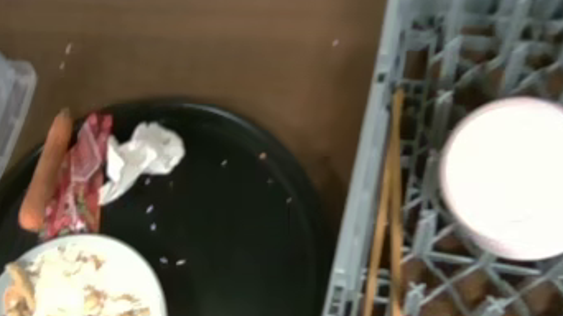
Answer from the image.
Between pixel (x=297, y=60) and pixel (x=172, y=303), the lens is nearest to pixel (x=172, y=303).
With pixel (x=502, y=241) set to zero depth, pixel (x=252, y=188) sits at 162 millimetres.
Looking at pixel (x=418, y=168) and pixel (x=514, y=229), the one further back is pixel (x=418, y=168).
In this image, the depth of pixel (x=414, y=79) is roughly 540 millimetres.
